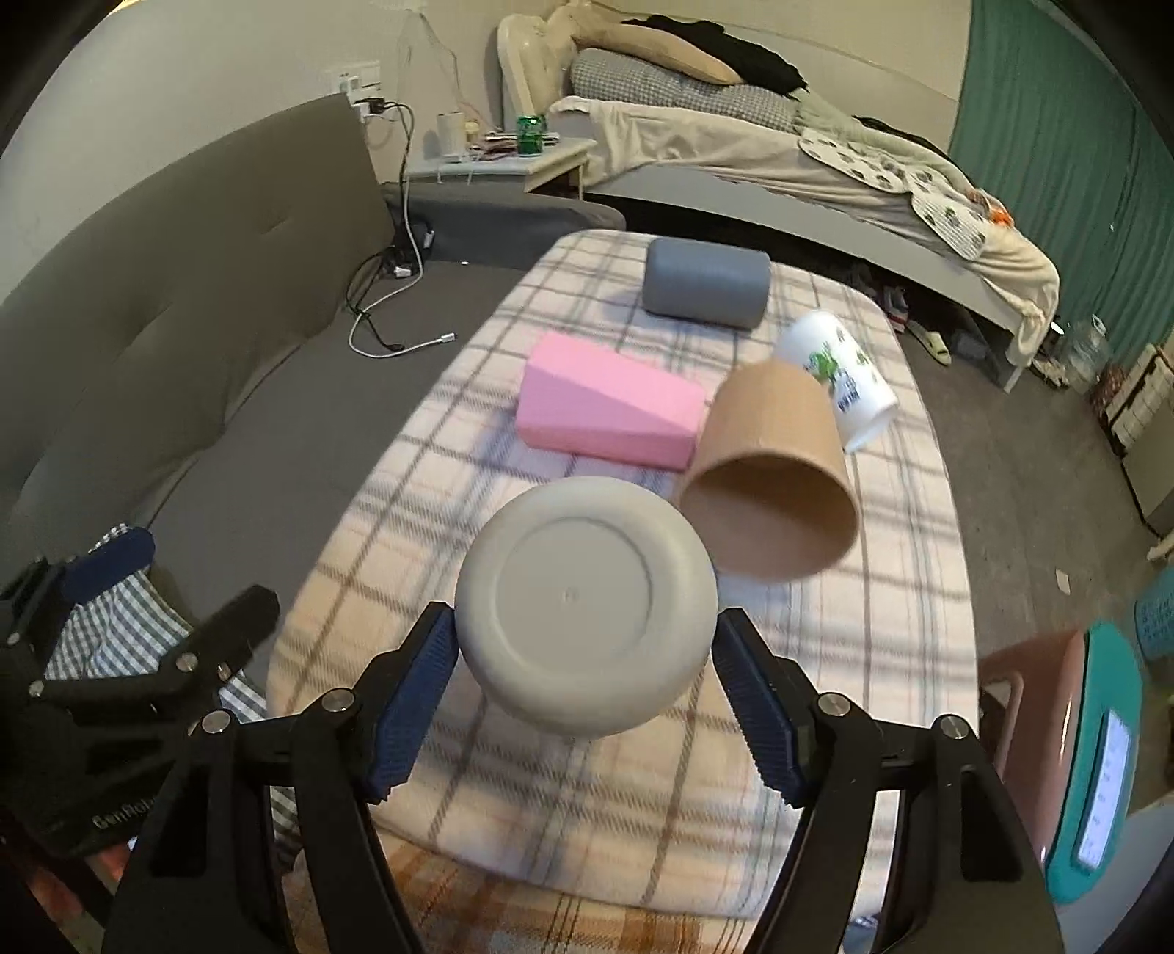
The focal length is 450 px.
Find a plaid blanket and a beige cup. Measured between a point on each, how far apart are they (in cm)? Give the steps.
Plaid blanket: at (844, 646), depth ≈ 19.7 cm
Beige cup: at (588, 610), depth ≈ 10.5 cm
Gap across the image ≈ 14.3 cm
Depth gap = 19.7 − 10.5 = 9.2 cm
Distance = √(gap across the image² + depth gap²) = √(14.3² + 9.2²) = 17.0 cm
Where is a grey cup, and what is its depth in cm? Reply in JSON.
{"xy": [705, 283], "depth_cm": 32.2}
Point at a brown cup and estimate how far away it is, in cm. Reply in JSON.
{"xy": [771, 478], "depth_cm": 25.7}
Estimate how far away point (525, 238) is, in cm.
77.8
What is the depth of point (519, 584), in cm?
10.9
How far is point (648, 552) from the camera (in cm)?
11.0
